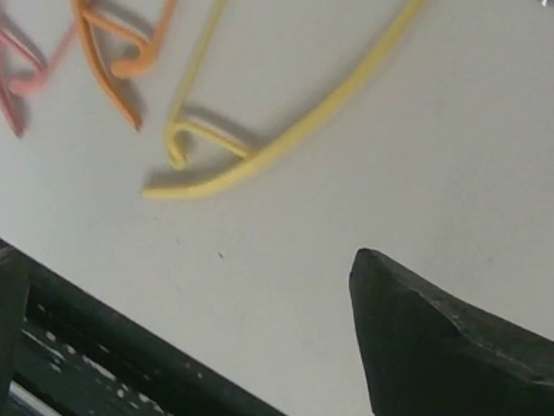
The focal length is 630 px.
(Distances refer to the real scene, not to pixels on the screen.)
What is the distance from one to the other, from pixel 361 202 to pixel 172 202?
119 mm

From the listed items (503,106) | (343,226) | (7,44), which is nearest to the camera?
(503,106)

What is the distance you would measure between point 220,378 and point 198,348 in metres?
0.024

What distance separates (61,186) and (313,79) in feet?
0.612

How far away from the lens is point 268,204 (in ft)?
1.256

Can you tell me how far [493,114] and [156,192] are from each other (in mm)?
202

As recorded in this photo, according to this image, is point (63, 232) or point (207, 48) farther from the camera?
point (63, 232)

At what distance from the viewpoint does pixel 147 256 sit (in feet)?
1.333

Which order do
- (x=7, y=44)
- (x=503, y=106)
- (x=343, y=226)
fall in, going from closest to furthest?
(x=503, y=106) → (x=343, y=226) → (x=7, y=44)

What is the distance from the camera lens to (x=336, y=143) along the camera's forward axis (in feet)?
1.215

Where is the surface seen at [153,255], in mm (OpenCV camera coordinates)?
(-81, 31, 405)

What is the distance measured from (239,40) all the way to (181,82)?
0.045 meters

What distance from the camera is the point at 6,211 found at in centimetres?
43.3

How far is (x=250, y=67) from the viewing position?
0.380 metres

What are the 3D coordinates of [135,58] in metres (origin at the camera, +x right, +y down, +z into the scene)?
(-0.090, -0.095, 0.390)

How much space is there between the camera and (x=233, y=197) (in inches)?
15.29

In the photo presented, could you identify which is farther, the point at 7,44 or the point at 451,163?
the point at 7,44

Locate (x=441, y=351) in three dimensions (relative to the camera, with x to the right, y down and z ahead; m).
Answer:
(0.025, 0.022, 0.100)

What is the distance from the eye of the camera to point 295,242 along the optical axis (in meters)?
0.380

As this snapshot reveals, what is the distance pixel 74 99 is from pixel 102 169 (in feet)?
0.171

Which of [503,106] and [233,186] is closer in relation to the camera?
[503,106]

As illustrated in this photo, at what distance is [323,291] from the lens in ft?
1.241

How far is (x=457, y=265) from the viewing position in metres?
0.358
